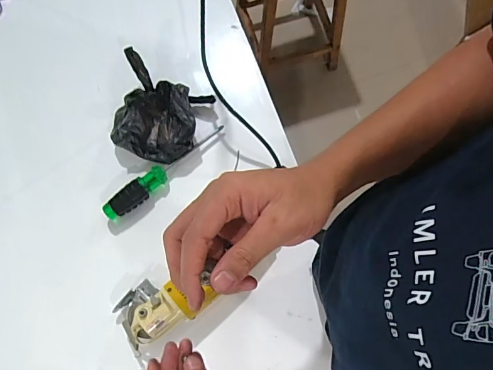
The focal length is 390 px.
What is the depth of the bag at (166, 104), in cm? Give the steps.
Edges: (125, 57), (215, 100)
Physical size across the line of sight ≈ 15.5 cm
Size in pixels = √((215 − 125)² + (100 − 57)²) = 100 px
Distance from the camera = focal length × physical size / size in pixels = 390 × 15.5 / 100 = 60.5 cm
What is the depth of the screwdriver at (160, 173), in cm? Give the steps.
Edges: (105, 215), (223, 126)
Physical size across the line of sight ≈ 22.5 cm
Size in pixels = √((223 − 105)² + (215 − 126)²) = 148 px
Distance from the camera = focal length × physical size / size in pixels = 390 × 22.5 / 148 = 59.3 cm
